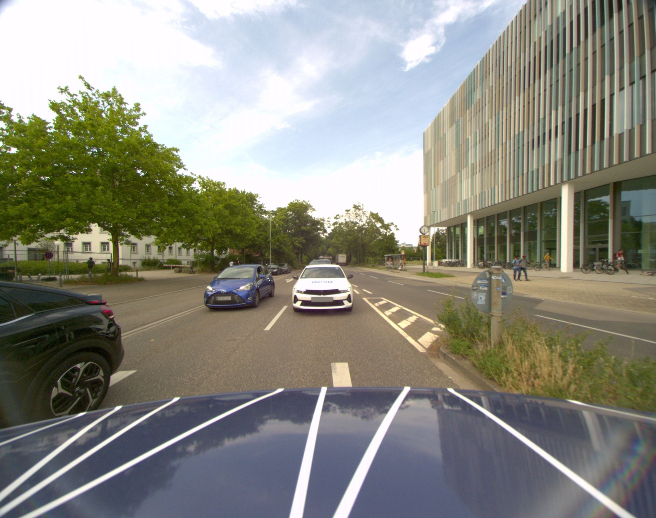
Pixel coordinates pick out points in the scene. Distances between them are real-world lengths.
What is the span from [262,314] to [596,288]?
16915 millimetres

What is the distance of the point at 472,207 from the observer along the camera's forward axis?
3505 cm

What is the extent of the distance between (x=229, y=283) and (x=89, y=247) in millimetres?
40011

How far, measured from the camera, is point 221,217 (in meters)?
29.7

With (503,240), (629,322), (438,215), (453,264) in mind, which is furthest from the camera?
(438,215)

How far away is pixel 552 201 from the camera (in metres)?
29.3

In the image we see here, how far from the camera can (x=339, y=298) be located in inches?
280

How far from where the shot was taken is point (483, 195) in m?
33.2

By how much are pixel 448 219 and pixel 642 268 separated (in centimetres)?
2377

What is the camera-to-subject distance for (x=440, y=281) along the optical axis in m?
19.3

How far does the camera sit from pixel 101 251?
33973 millimetres

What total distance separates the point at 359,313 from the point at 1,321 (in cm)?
684

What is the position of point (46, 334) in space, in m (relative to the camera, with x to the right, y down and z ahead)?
(-2.59, 0.69, 2.20)

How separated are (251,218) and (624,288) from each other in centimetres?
3035

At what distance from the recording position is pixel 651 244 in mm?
20721

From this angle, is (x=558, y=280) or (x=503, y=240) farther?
(x=503, y=240)

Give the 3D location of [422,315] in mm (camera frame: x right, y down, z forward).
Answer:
(2817, 1683, 7356)

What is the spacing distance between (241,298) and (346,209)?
5385cm

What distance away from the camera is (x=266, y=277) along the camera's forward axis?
10.1 m

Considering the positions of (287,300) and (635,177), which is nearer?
(287,300)

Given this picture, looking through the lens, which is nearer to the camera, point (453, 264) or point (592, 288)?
point (592, 288)

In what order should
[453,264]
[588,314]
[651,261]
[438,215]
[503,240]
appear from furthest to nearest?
[438,215] → [453,264] → [503,240] → [651,261] → [588,314]

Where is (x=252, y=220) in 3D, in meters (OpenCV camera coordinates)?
(-9.27, -4.66, 30.07)
